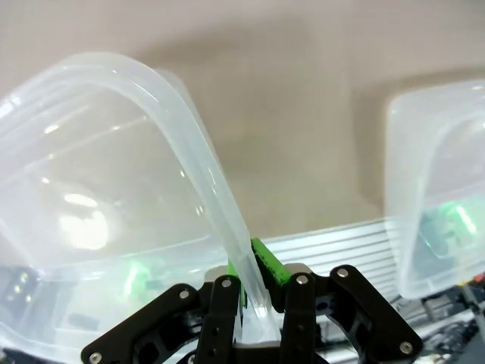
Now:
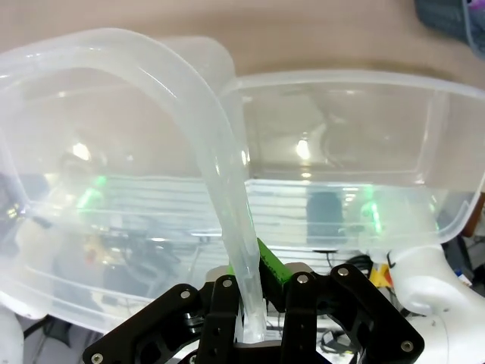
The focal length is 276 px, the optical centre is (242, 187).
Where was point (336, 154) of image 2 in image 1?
[471, 166]
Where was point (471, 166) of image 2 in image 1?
out of view
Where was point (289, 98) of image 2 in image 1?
[441, 112]
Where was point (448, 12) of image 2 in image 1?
out of view
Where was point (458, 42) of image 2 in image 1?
out of view
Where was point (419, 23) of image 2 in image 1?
out of view
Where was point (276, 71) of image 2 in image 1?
[431, 82]
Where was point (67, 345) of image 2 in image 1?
out of view
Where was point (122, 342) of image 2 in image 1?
on the gripper
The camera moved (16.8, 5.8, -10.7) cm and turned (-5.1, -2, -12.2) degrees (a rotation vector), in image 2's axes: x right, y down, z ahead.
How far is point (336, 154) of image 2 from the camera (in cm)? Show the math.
Match in image 1: (471, 166)
Lens distortion: too large to triangulate
Depth by eye ≈ 35.5 cm
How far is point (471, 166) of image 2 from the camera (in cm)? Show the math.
Match in image 1: out of view, so can't triangulate
Depth by eye ≈ 32.3 cm
